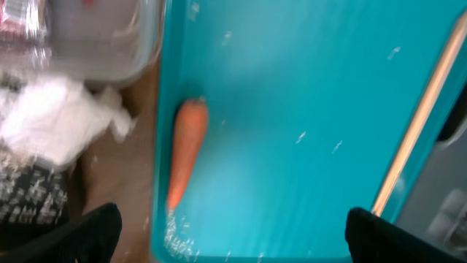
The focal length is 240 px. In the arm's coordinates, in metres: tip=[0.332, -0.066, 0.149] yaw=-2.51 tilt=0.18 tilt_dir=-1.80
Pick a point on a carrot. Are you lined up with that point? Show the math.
Carrot: at (190, 128)
Where the gripper would land: (212, 114)
Error right in the image ≈ -0.020 m
Error up in the image ≈ -0.005 m
Image right, in the arm's axes = (cos(yaw), sin(yaw)) = (cos(-2.51), sin(-2.51)) = (-0.807, -0.590)
Image up, in the arm's axes = (-sin(yaw), cos(yaw)) = (0.590, -0.807)
Move = error right × image right + error up × image up = -0.020 × (-0.807, -0.590) + (-0.005) × (0.590, -0.807) = (0.013, 0.016) m
New position = tip + move = (0.332, -0.066) + (0.013, 0.016) = (0.345, -0.050) m
Length of the move = √(0.013² + 0.016²) = 0.021 m
Lined up (within 0.02 m)? 0.021 ≥ 0.02, so no
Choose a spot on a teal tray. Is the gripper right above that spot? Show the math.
Teal tray: at (309, 69)
Where the gripper would land: (212, 114)
Error right in the image ≈ 0.095 m
Error up in the image ≈ 0.044 m
Image right, in the arm's axes = (cos(yaw), sin(yaw)) = (cos(-2.51), sin(-2.51)) = (-0.807, -0.590)
Image up, in the arm's axes = (-sin(yaw), cos(yaw)) = (0.590, -0.807)
Move = error right × image right + error up × image up = 0.095 × (-0.807, -0.590) + 0.044 × (0.590, -0.807) = (-0.051, -0.092) m
New position = tip + move = (0.332, -0.066) + (-0.051, -0.092) = (0.281, -0.158) m
Length of the move = √((-0.051)² + (-0.092)²) = 0.105 m
Lined up (within 0.02 m)? 0.105 ≥ 0.02, so no
